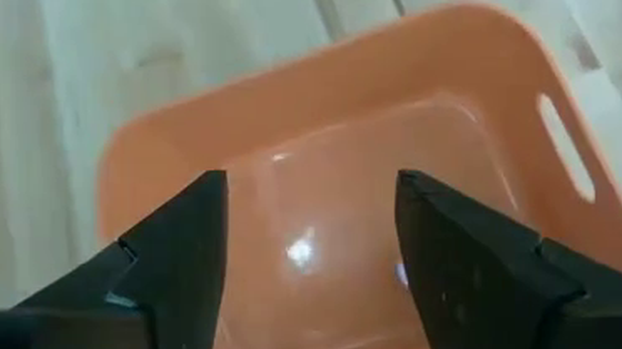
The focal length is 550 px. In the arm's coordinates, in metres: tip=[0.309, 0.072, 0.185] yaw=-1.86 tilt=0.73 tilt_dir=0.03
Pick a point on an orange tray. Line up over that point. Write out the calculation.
Orange tray: pixel (413, 99)
Where the gripper would land: (389, 258)
Error right in the picture ≈ 0.018 m
Error up in the picture ≈ 0.084 m
Picture right, in the arm's axes = (cos(yaw), sin(yaw)) = (cos(-1.86), sin(-1.86)) = (-0.285, -0.958)
Picture up, in the arm's axes = (-sin(yaw), cos(yaw)) = (0.958, -0.285)
Move = error right × picture right + error up × picture up = 0.018 × (-0.285, -0.958) + 0.084 × (0.958, -0.285) = (0.075, -0.041) m
Target = tip + move = (0.309, 0.072) + (0.075, -0.041) = (0.384, 0.031) m
Distance to move = √(0.075² + (-0.041)²) = 0.085 m
Lined up before the move (within 0.02 m)? 0.085 ≥ 0.02, so no
